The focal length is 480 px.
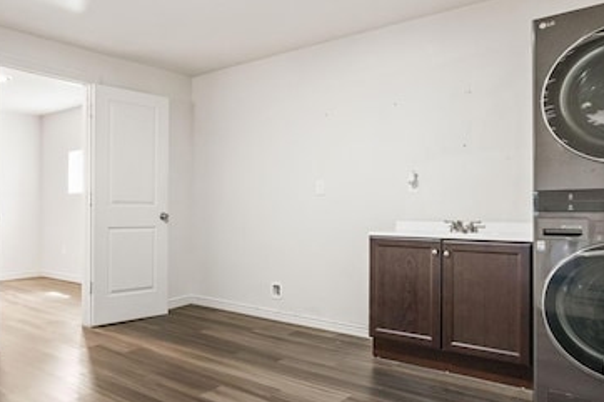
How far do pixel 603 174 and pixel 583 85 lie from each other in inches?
16.1

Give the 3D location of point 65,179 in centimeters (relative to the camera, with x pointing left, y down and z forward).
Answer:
(342, -32, 647)

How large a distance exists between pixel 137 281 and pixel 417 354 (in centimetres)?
247

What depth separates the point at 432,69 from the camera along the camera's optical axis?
12.0 ft

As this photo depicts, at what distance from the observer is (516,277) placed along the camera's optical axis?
114 inches

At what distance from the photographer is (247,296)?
4.60 metres

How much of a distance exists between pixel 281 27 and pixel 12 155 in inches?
198

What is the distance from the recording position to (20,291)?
5.49m

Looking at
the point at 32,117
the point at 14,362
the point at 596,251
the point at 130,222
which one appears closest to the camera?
the point at 596,251

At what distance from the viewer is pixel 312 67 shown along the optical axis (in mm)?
4226

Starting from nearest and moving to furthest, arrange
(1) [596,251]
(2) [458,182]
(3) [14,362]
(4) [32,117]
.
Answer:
(1) [596,251]
(3) [14,362]
(2) [458,182]
(4) [32,117]

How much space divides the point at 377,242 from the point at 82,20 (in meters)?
2.63

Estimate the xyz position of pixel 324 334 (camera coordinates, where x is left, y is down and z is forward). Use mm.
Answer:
(-153, 1080, 3958)

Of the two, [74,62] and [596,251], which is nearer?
[596,251]

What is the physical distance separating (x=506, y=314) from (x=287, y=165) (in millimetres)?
2153

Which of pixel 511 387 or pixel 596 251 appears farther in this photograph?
pixel 511 387

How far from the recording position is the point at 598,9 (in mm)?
2423

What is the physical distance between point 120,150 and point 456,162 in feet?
8.99

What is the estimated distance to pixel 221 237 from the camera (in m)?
4.82

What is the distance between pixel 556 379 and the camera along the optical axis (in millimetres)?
2461

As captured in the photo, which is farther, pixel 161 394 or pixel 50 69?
pixel 50 69

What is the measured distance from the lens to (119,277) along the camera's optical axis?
4105 mm

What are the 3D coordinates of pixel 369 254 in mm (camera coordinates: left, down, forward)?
(-450, 382, 3559)
